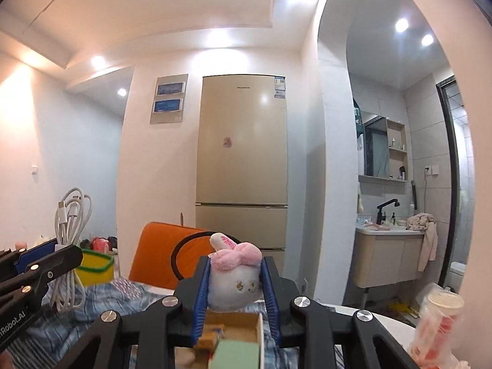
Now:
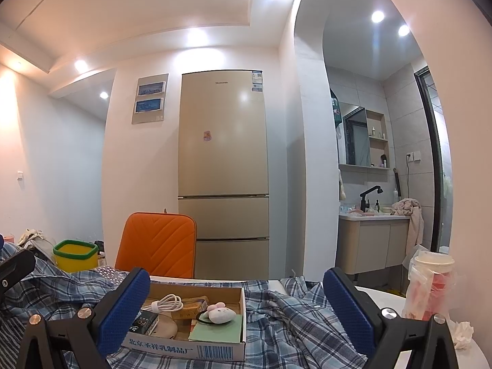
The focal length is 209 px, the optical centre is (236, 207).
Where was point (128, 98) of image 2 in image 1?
[146, 97]
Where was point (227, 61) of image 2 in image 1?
[248, 64]
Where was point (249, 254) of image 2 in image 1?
hidden
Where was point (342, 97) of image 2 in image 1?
[363, 106]
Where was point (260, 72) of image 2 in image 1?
[283, 78]
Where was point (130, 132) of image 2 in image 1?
[148, 132]
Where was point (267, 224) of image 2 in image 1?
[284, 235]
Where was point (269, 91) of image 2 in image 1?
[291, 98]
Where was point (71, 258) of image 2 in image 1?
[87, 271]
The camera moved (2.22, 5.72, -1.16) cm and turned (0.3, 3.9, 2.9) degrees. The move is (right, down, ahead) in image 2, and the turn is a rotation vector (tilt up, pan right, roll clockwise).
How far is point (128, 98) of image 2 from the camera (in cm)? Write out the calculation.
Match in image 1: (146, 97)
Lens distortion: too large to triangulate
Estimated depth ≈ 163.6 cm
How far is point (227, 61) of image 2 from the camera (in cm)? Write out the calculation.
Match in image 1: (248, 64)
Lens distortion: too large to triangulate
Estimated depth ≈ 163.9 cm
